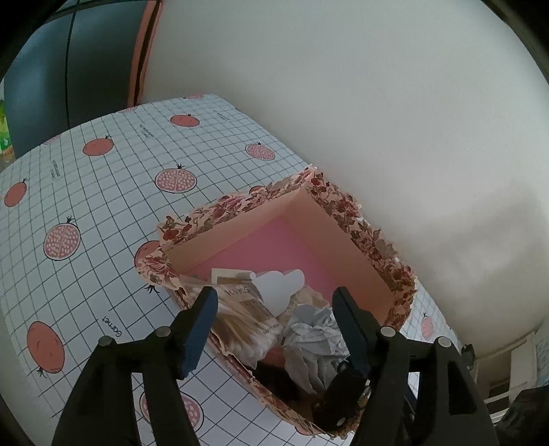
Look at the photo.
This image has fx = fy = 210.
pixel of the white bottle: (280, 286)
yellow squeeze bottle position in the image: Yellow squeeze bottle not found
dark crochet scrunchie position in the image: Not in this picture
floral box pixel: (343, 206)
